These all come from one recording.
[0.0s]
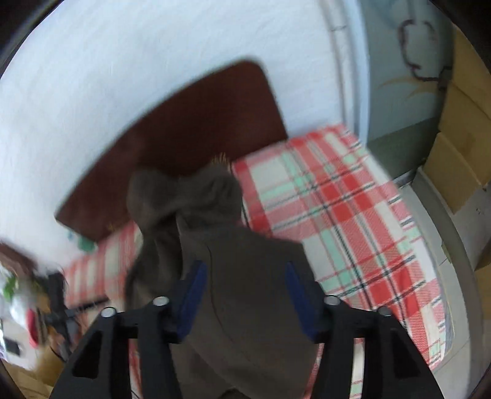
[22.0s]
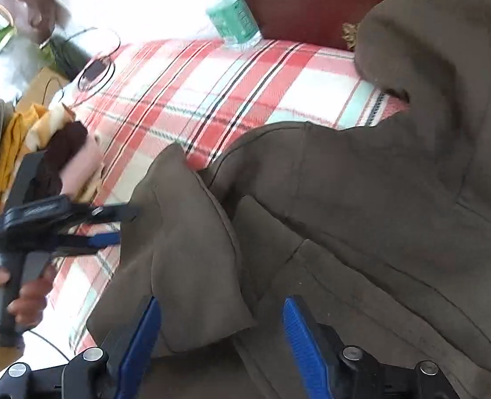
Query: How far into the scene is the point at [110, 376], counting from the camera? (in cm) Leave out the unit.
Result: 6.0
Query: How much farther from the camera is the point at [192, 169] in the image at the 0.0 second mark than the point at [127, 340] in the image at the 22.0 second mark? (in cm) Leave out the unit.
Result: 41.0
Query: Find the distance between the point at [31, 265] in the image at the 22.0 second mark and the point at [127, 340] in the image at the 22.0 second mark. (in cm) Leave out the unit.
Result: 17.3
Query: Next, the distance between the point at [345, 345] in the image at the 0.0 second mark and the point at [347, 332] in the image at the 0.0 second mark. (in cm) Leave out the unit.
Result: 0.7
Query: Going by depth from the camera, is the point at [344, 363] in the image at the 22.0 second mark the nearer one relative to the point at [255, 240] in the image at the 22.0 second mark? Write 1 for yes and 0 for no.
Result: 1
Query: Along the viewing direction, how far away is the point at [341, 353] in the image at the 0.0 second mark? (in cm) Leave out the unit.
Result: 5.1
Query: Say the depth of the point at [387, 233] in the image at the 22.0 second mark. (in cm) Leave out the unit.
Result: 18.8
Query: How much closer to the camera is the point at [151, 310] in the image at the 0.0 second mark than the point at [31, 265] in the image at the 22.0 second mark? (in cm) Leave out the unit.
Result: 10.4
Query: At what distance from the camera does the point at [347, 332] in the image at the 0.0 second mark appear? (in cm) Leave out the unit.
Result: 6.0
